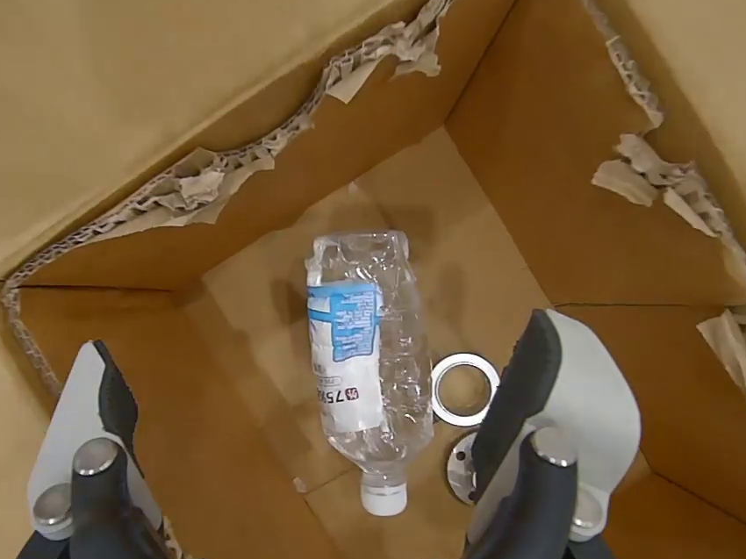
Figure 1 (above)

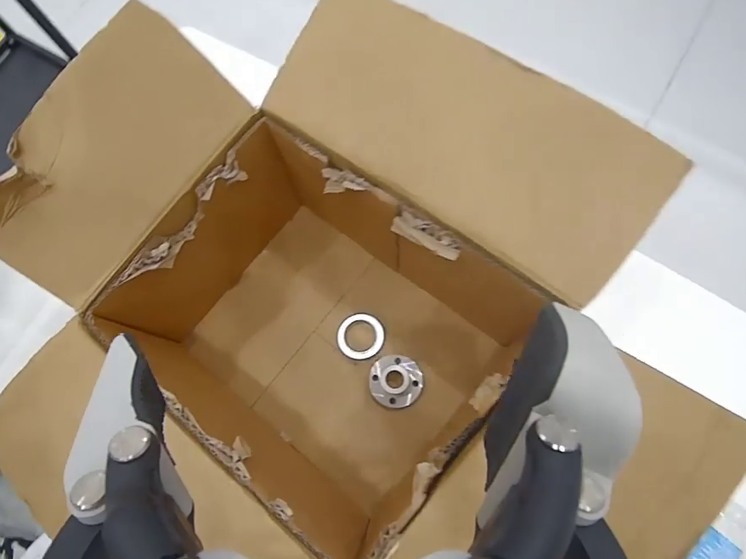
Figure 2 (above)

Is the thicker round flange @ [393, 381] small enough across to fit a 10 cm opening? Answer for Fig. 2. yes
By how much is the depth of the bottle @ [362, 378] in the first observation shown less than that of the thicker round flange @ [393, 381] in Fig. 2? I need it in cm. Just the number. 17.8
